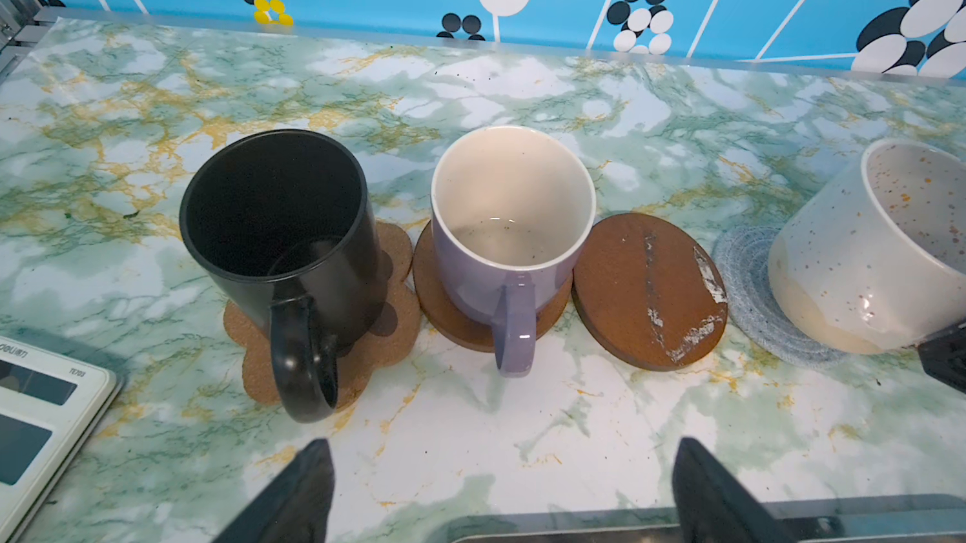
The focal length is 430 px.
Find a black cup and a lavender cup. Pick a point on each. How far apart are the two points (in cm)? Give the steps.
Black cup: at (277, 221), depth ≈ 25.4 cm
Lavender cup: at (510, 184), depth ≈ 27.7 cm
Difference in the image plane ≈ 13.9 cm
Depth difference = 27.7 − 25.4 = 2.3 cm
Total distance = √(difference in the image plane² + depth difference²) = √(13.9² + 2.3²) = 14.1 cm
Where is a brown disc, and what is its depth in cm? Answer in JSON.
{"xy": [648, 283], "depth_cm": 30.4}
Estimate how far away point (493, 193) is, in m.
0.282
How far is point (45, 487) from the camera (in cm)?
21.2
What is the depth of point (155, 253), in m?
0.289
